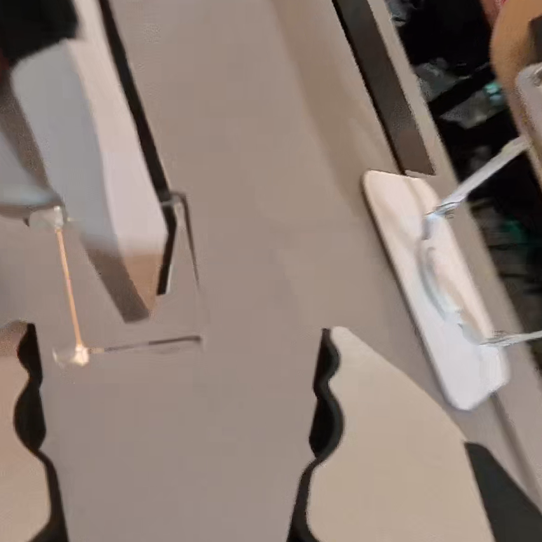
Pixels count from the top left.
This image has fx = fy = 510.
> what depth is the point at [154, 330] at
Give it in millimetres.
222 millimetres.
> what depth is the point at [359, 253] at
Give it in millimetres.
436 millimetres.
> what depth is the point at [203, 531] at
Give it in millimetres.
208 millimetres.
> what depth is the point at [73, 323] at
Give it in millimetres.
202 millimetres.
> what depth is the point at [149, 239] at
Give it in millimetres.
110 millimetres.
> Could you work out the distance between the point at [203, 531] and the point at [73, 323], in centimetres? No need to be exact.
11 centimetres.
